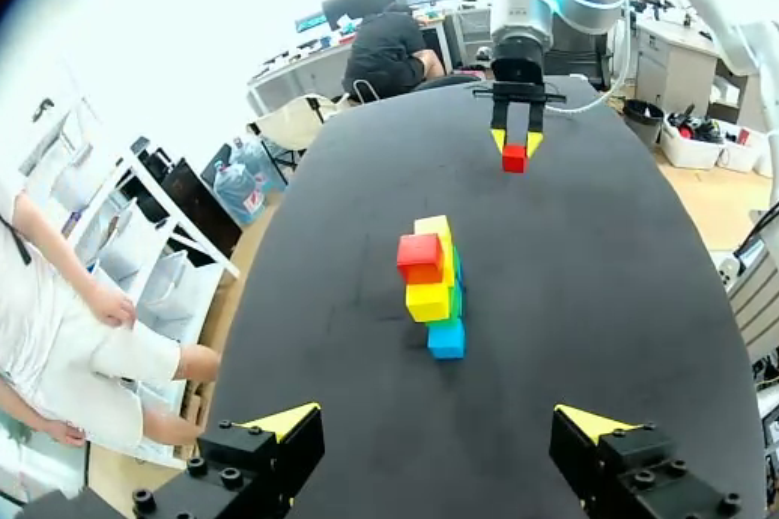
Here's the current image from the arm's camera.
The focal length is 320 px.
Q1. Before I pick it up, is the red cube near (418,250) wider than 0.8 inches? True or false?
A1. true

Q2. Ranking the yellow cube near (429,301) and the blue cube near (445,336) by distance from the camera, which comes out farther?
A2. the blue cube

